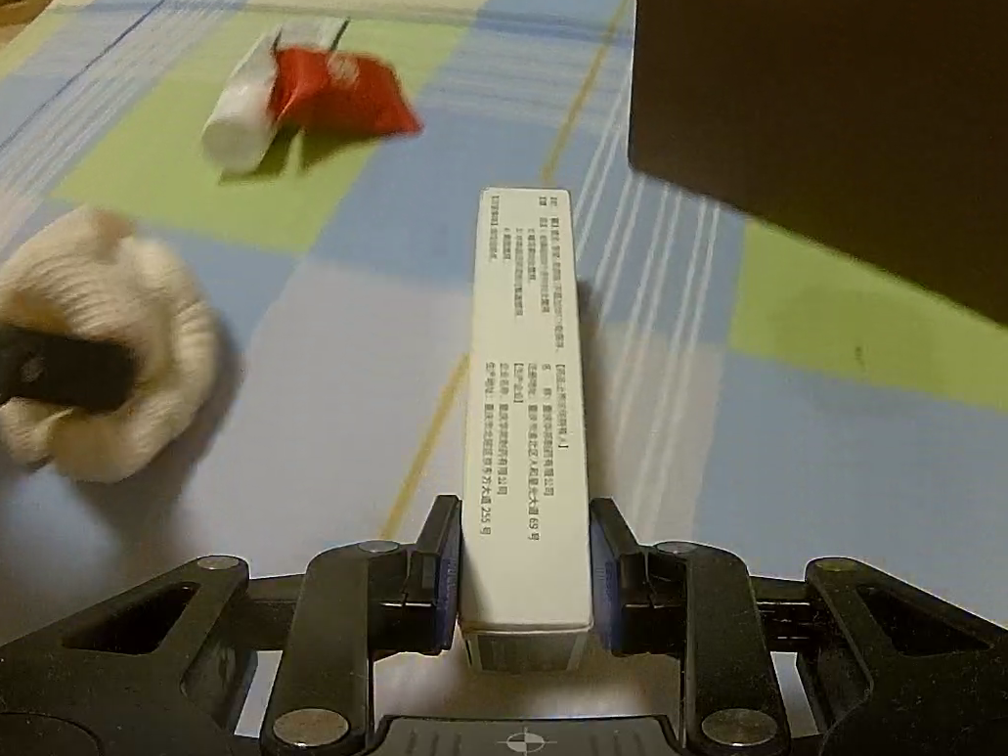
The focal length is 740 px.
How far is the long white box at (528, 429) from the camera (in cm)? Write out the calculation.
True size ≈ 2.2 cm
Edges: (465, 430), (586, 429)
Size in the image = √((586 - 465)² + (430 - 429)²) = 121 px
Distance from the camera = focal length × true size / size in the image = 740 × 2.2 / 121 = 13.5 cm
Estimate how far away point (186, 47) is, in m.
0.346
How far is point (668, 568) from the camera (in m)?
0.097
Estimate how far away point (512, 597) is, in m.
0.114
